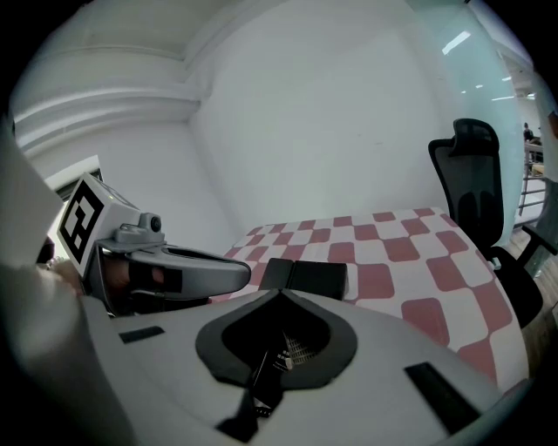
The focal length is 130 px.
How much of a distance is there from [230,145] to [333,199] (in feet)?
3.510

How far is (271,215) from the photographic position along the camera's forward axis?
1324 mm

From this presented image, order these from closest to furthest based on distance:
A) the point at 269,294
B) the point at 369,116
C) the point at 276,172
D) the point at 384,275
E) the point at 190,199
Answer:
the point at 269,294 < the point at 384,275 < the point at 369,116 < the point at 276,172 < the point at 190,199

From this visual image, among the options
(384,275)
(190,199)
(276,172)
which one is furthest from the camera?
(190,199)

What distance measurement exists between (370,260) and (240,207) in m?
1.397

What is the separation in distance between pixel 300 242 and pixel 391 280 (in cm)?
27.2

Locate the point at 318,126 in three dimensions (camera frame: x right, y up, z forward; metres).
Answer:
(0.261, 0.675, 0.785)

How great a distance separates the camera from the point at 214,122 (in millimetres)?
1051

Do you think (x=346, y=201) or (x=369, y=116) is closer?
(x=369, y=116)

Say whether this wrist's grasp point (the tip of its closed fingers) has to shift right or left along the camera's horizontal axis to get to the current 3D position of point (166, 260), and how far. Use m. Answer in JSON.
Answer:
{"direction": "left", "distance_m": 0.079}

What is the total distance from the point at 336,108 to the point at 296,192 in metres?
0.704

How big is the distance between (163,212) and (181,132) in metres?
0.965

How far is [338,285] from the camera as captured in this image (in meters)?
0.135

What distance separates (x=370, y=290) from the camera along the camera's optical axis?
19.2cm

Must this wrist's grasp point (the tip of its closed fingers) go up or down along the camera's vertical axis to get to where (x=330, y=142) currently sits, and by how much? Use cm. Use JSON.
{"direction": "up", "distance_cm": 61.9}

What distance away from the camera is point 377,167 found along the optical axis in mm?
759

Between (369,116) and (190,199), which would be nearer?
(369,116)

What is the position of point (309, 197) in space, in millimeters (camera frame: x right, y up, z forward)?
(238, 213, 1071)

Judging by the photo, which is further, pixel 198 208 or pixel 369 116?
pixel 198 208

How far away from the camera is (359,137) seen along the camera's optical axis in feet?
2.350

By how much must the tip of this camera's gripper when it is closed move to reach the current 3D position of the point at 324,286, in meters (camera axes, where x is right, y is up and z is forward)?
(0.058, -0.022, 0.036)

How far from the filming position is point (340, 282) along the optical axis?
0.136 metres

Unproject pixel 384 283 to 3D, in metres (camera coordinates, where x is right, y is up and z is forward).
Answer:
(0.186, -0.110, 0.190)

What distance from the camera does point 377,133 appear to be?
2.152ft

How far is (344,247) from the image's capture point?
1.052 ft

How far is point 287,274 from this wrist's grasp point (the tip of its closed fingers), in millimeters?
76

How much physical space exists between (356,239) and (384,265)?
0.119 meters
